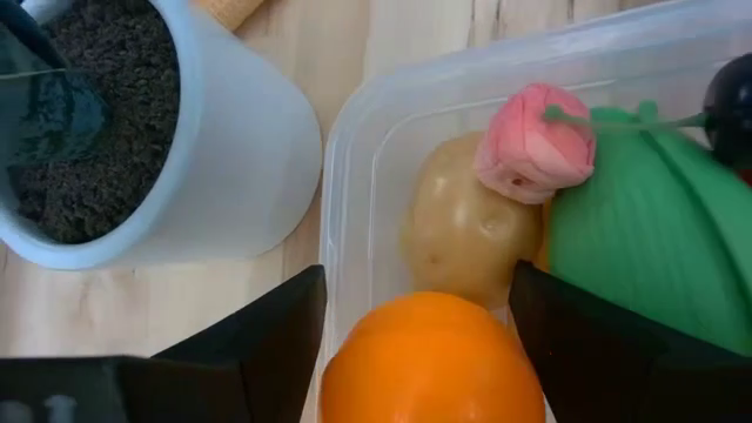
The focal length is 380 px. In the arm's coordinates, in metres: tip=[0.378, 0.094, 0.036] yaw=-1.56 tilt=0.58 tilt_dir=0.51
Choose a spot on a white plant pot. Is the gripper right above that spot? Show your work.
White plant pot: pixel (178, 154)
Going straight down, the gripper lands at: (417, 281)
Offset right in the picture ≈ -0.055 m
Offset up in the picture ≈ 0.033 m
Picture right, in the arm's axes = (cos(yaw), sin(yaw)) = (cos(-1.56), sin(-1.56)) = (0.011, -1.000)
Picture up, in the arm's axes = (-sin(yaw), cos(yaw)) = (1.000, 0.011)
Move = offset right × picture right + offset up × picture up = -0.055 × (0.011, -1.000) + 0.033 × (1.000, 0.011) = (0.032, 0.055) m
Goal = tip + move = (0.378, 0.094) + (0.032, 0.055) = (0.410, 0.149) m
Distance to move = √(0.032² + 0.055²) = 0.064 m
Lined up (within 0.02 m)? 0.064 ≥ 0.02, so no
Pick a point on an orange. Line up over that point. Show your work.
Orange: pixel (429, 357)
Going straight down, the gripper lands at: (417, 281)
Offset right in the picture ≈ 0.010 m
Offset up in the picture ≈ -0.014 m
Picture right, in the arm's axes = (cos(yaw), sin(yaw)) = (cos(-1.56), sin(-1.56)) = (0.011, -1.000)
Picture up, in the arm's axes = (-sin(yaw), cos(yaw)) = (1.000, 0.011)
Move = offset right × picture right + offset up × picture up = 0.010 × (0.011, -1.000) + (-0.014) × (1.000, 0.011) = (-0.014, -0.010) m
Goal = tip + move = (0.378, 0.094) + (-0.014, -0.010) = (0.364, 0.084) m
Distance to move = √((-0.014)² + (-0.010)²) = 0.017 m
Lined up already (within 0.02 m)? 0.017 < 0.02, so yes
